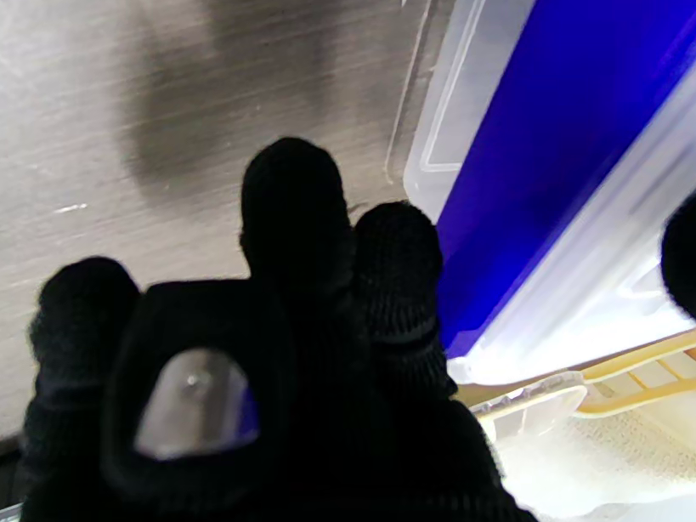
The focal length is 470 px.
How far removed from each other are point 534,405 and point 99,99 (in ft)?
0.925

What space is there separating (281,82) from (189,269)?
0.082m

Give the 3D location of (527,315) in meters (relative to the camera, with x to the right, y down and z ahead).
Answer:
(0.041, 0.013, 0.114)

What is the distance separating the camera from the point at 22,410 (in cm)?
20.9

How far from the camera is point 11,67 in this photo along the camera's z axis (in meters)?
0.091

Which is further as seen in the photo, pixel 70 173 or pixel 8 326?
pixel 8 326

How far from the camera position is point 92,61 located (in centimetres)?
9.7

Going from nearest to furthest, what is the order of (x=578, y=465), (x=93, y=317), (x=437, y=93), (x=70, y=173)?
1. (x=93, y=317)
2. (x=70, y=173)
3. (x=437, y=93)
4. (x=578, y=465)

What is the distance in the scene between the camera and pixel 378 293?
100 millimetres

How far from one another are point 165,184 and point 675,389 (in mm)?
598

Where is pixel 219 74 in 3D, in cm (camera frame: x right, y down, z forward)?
(-3.2, -4.7, 11.1)

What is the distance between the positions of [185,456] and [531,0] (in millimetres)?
134

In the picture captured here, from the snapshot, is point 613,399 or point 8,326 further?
point 613,399

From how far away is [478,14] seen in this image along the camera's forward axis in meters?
0.123

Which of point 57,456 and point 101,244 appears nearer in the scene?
point 57,456

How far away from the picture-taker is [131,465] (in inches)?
2.52

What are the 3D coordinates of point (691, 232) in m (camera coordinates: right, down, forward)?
(0.055, -0.005, 0.080)

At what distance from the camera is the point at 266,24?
0.347 feet

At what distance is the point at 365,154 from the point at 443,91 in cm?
3.0

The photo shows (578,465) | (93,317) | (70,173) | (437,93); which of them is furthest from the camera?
(578,465)

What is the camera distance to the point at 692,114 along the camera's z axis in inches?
2.99

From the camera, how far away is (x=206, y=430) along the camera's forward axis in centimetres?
6.7

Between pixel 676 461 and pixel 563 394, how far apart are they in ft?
0.974
